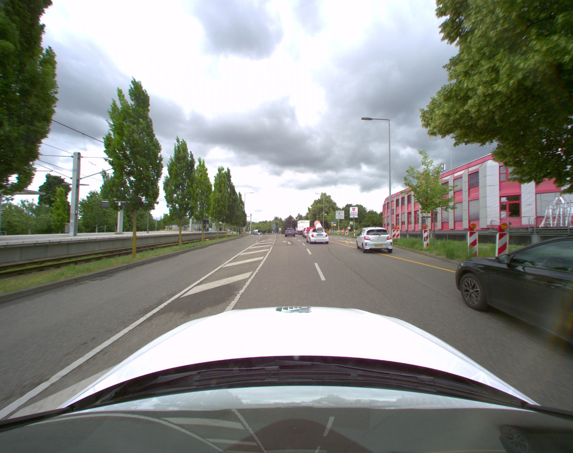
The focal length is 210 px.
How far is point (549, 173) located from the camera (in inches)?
250

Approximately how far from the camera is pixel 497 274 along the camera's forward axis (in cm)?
333

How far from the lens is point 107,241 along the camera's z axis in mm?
16657

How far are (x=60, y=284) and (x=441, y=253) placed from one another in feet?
45.6

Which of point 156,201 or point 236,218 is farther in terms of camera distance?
point 236,218

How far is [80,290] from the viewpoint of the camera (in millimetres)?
5154

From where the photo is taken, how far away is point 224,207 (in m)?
27.4

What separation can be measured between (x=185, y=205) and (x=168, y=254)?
6905 millimetres

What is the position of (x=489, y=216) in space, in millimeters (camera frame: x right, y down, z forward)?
(18679, -817, 20155)

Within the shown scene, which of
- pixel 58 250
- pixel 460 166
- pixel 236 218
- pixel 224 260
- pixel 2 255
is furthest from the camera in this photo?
pixel 236 218

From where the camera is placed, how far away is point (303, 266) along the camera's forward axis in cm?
817

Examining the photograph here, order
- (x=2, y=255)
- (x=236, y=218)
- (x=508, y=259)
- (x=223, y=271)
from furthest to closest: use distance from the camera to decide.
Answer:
(x=236, y=218), (x=2, y=255), (x=223, y=271), (x=508, y=259)

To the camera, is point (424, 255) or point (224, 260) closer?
point (224, 260)

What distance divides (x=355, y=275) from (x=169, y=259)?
27.7 feet

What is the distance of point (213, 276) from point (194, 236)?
31.8 m

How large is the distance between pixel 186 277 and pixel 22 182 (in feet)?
17.0

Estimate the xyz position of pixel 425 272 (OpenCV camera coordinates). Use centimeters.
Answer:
(434, 149, 690)

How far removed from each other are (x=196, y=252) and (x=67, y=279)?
6.98m

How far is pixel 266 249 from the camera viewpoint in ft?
48.0

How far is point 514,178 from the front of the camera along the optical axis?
22.6 ft

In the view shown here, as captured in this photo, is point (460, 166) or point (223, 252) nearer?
point (223, 252)

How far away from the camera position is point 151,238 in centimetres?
2260

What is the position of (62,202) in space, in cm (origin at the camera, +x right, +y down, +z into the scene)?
(-3138, -308, 2948)
